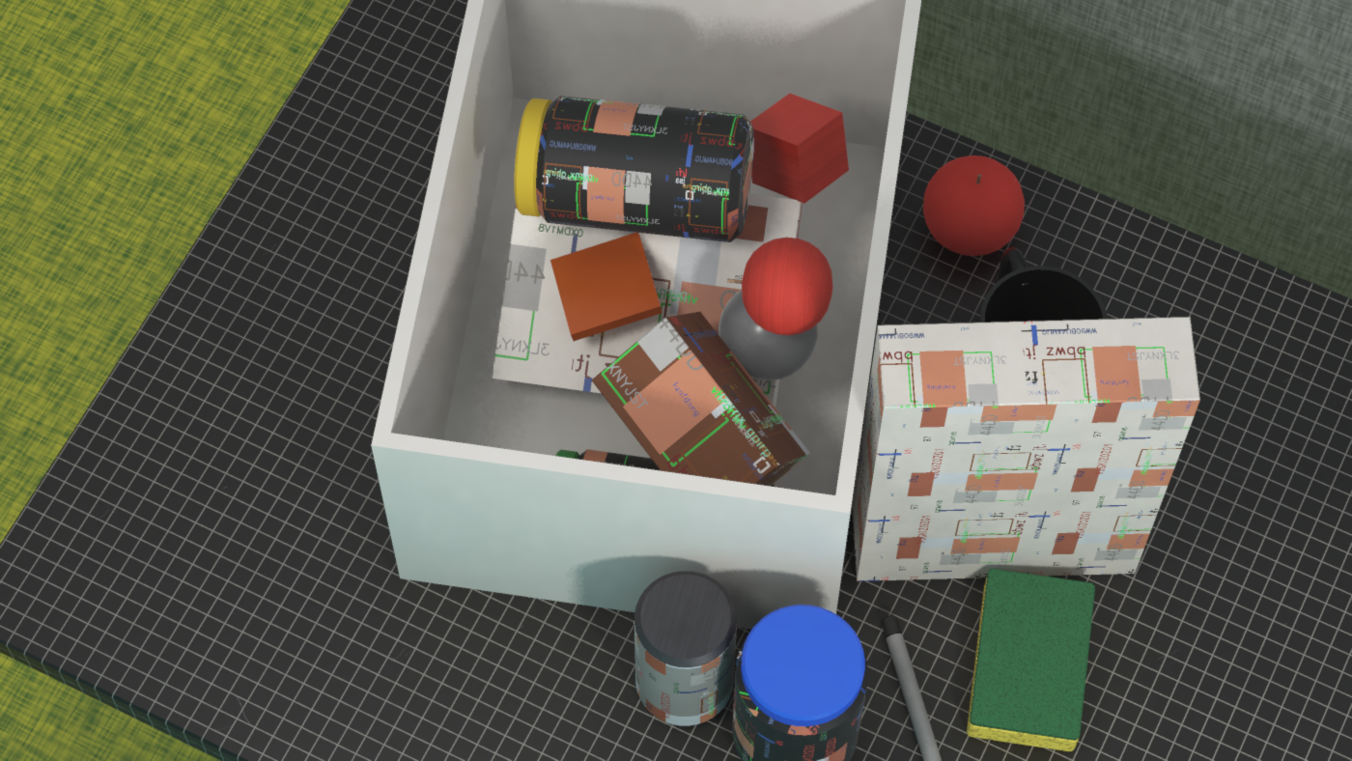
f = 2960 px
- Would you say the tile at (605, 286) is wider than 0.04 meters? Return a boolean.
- true
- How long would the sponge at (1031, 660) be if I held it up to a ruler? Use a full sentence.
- In real life, the sponge at (1031, 660) is about 0.12 meters long.
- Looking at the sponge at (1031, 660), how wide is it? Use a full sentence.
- To grasp the sponge at (1031, 660), the gripper must open about 0.07 meters.
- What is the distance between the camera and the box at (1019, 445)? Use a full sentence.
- The box at (1019, 445) has a depth from the camera of 1.84 meters.
